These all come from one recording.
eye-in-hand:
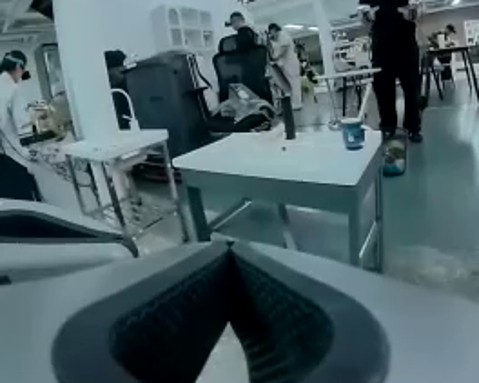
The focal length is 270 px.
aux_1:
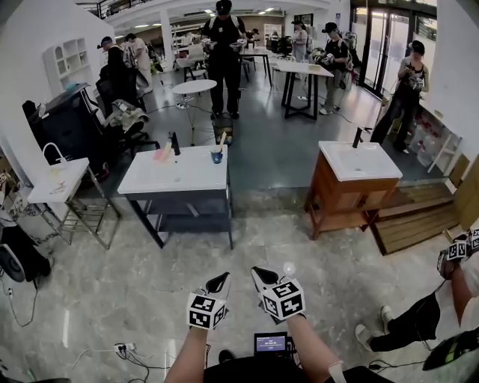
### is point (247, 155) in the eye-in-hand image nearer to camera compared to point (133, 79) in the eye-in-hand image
Yes

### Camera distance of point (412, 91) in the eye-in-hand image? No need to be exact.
It's roughly 1.9 m from the lens.

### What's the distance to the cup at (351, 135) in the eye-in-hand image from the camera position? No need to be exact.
The depth is 0.8 m.

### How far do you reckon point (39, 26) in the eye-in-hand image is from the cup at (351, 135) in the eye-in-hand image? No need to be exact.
Just about 5.7 m.

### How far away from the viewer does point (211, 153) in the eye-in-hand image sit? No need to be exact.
About 1.1 m from the camera.

